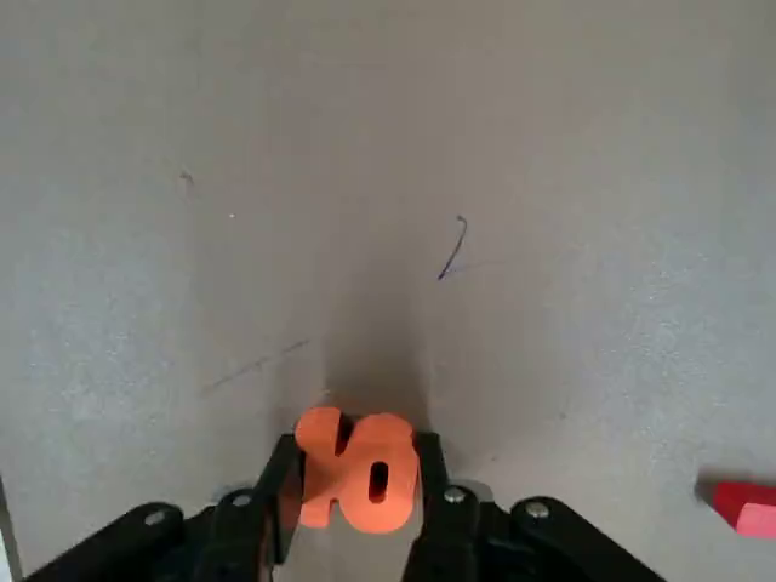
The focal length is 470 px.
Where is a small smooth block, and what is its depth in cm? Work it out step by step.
Location: (745, 503)
Edges: (743, 483), (743, 535)
Size in the image = 535 - 483 = 52 px
Real size: about 1.6 cm
Depth = focal length * real size / size in the image = 470 * 1.6 / 52 = 14.5 cm
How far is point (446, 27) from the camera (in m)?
0.135
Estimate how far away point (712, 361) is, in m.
0.150
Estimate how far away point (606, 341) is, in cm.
15.0
